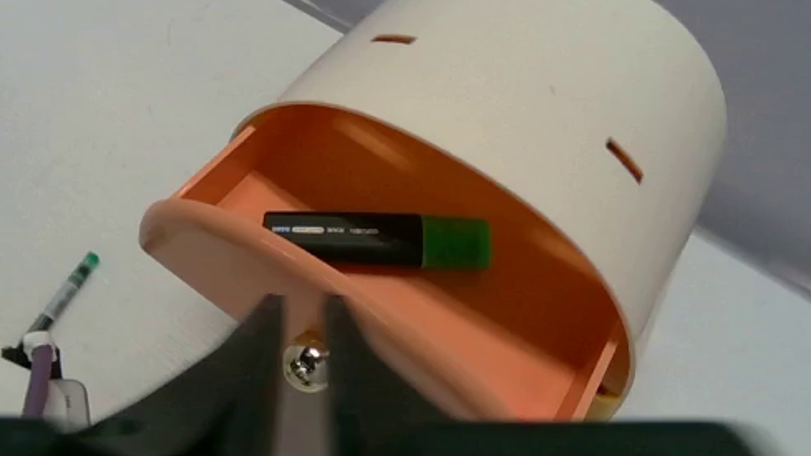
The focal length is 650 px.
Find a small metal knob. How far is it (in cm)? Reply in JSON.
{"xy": [305, 354], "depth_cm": 24.3}
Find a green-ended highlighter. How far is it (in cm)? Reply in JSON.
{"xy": [350, 237], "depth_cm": 30.0}
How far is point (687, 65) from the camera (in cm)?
31.3
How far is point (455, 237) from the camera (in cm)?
29.7
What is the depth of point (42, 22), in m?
0.64
